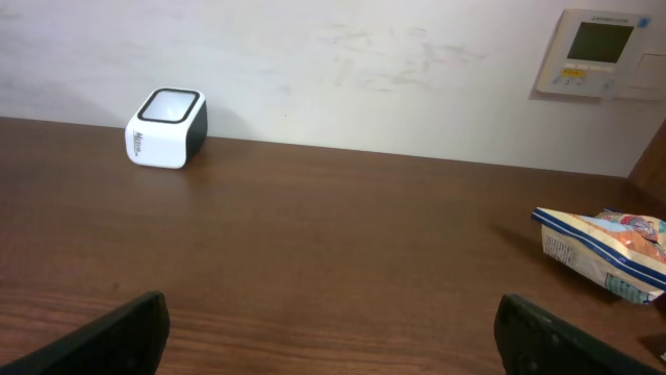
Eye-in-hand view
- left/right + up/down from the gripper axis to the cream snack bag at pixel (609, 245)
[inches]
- right by 10.7 in, down by 4.6 in
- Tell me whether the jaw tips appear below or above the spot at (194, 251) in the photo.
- below
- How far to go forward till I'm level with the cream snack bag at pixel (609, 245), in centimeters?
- 20.4 cm
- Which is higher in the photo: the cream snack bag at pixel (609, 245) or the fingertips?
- the cream snack bag at pixel (609, 245)
